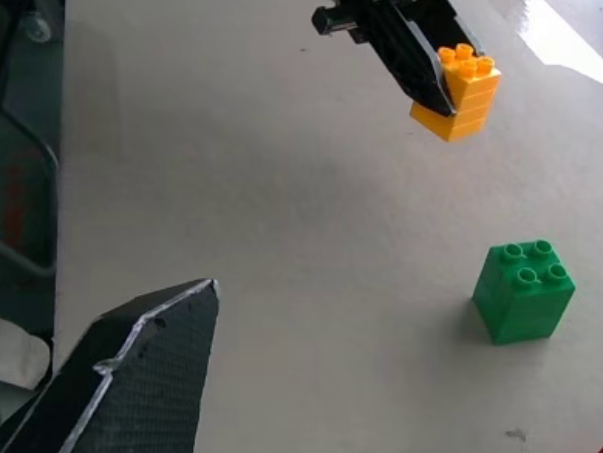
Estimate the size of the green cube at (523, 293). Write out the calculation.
Actual size ≈ 4.5 cm
Edge pixels: (516, 243), (531, 339)
Apparent size = √((531 - 516)² + (339 - 243)²) = 97 px
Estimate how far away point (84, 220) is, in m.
0.299
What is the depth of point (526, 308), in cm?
25.9
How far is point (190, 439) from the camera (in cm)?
8.7
